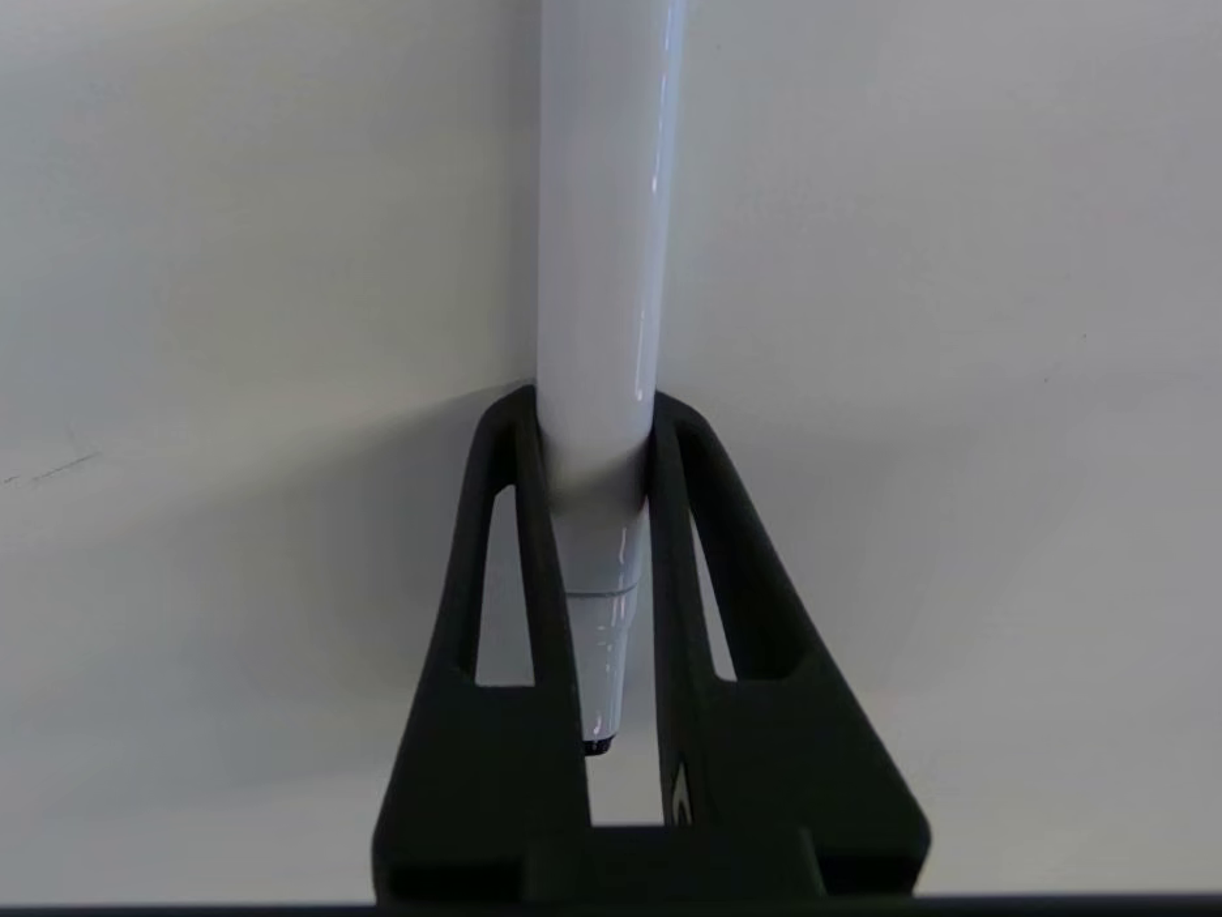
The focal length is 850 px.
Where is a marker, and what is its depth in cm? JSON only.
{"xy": [611, 20], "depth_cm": 9.6}
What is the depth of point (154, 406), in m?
0.128
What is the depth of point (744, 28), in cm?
10.4
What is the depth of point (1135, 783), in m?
0.165
